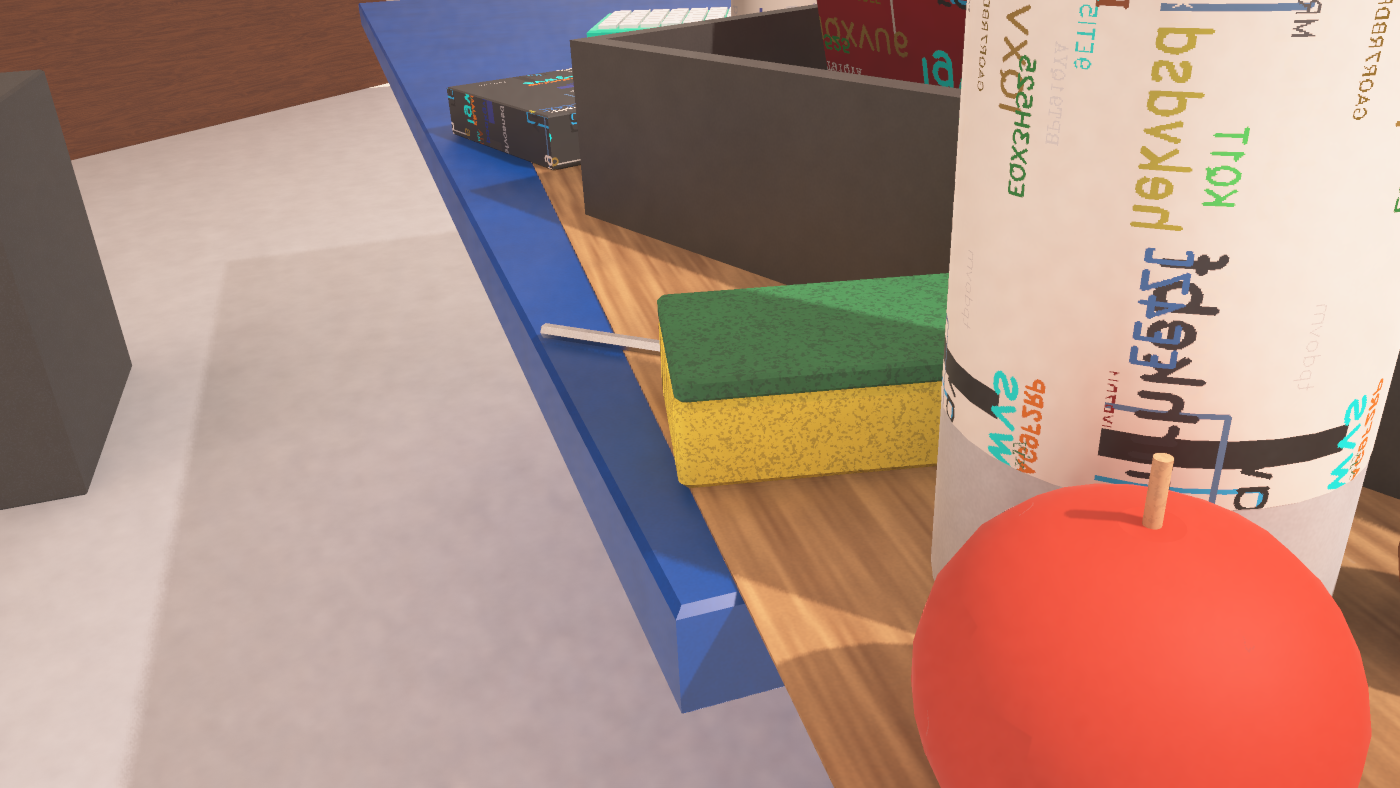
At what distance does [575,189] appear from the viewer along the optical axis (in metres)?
0.518

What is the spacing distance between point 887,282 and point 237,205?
2963 mm

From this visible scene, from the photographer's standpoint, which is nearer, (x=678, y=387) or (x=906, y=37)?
(x=678, y=387)

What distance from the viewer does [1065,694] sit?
0.426ft

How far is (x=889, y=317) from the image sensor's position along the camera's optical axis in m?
0.277

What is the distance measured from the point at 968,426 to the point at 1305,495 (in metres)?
0.055

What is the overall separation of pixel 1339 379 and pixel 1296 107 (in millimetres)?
45

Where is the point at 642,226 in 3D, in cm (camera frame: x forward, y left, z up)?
(44.7, 2.4, 7.0)

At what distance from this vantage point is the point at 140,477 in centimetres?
156.7

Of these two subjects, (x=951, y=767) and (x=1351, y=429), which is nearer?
(x=951, y=767)

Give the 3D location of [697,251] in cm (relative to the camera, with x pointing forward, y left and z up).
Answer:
(42.3, 0.1, 5.6)

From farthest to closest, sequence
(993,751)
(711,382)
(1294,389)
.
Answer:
(711,382) → (1294,389) → (993,751)

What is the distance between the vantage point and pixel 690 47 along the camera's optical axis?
1.554 feet

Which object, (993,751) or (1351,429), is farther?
(1351,429)

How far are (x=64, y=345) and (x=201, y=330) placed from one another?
0.546 m

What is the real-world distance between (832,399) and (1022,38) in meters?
0.109

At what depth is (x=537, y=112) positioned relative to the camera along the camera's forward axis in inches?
21.66

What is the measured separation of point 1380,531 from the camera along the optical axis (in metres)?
0.234

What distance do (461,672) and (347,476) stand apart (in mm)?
502

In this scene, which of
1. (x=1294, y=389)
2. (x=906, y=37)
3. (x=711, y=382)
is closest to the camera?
(x=1294, y=389)

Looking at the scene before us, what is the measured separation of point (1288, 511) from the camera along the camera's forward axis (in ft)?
0.569

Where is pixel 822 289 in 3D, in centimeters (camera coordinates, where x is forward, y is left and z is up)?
(29.7, -3.4, 2.9)

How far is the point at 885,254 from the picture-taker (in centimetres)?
34.5
